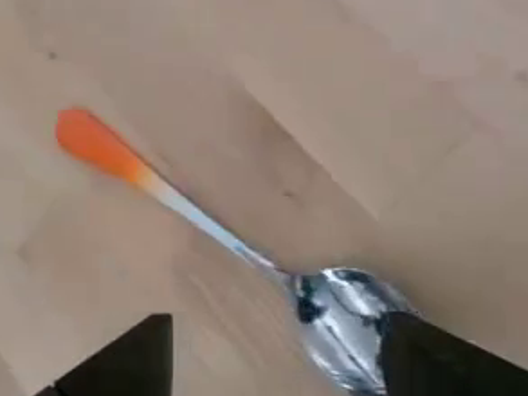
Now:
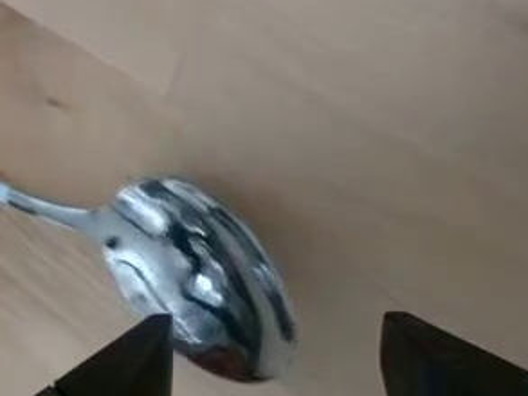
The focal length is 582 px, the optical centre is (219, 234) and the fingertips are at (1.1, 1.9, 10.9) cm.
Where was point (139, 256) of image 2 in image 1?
[339, 325]
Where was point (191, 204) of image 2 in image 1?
[387, 297]
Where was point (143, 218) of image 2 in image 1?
[347, 298]
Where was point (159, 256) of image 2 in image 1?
[356, 330]
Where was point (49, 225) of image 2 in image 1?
[256, 274]
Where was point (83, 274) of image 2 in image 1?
[268, 313]
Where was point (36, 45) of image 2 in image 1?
[288, 154]
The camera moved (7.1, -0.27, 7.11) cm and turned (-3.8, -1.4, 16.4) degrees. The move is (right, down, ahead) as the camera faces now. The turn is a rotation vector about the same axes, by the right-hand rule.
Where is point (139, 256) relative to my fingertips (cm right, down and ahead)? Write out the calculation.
Same point in image 1: (339, 325)
Lens distortion: small
Corrected for the turn = (339, 325) rotated by (3.8, 1.4, -16.4) degrees = (368, 247)
Parallax in x = 368 - 139 = 229 px
Pixels from centre = 368 - 219 = 149 px
Depth = (focal length * move right - pixels from centre * move ahead) / parallax = (582 * 7.1 - 149 * 7.11) / 229 = (4132.2 - 1059.39) / 229 = 3072.81 / 229 = 13.4 cm
Right of the camera = (x - centre x) * depth / focal length = (139 - 219) * 13.4 / 582 = -1.8 cm
Down from the camera = (y - centre y) * depth / focal length = (256 - 234) * 13.4 / 582 = 0.5 cm
Offset = (right, down, depth) - fingertips = (-1.8, 0.5, 13.4) - (1.1, 1.9, 10.9) = (-2.9, -1.4, 2.5) cm
Between the fingers? no
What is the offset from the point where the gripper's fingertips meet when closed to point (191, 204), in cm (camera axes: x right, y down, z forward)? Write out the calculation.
Same point in image 1: (387, 297)
Lens distortion: small
Corrected for the turn = (387, 297) rotated by (3.8, 1.4, -16.4) degrees = (408, 207)
Parallax in x = 408 - 191 = 217 px
Pixels from centre = 408 - 219 = 189 px
Depth = (focal length * move right - pixels from centre * move ahead) / parallax = (582 * 7.1 - 189 * 7.11) / 217 = (4132.2 - 1343.79) / 217 = 2788.41 / 217 = 12.8 cm
Right of the camera = (x - centre x) * depth / focal length = (191 - 219) * 12.8 / 582 = -0.6 cm
Down from the camera = (y - centre y) * depth / focal length = (204 - 234) * 12.8 / 582 = -0.7 cm
Offset = (right, down, depth) - fingertips = (-0.6, -0.7, 12.8) - (1.1, 1.9, 10.9) = (-1.7, -2.6, 1.9) cm
Between the fingers? no
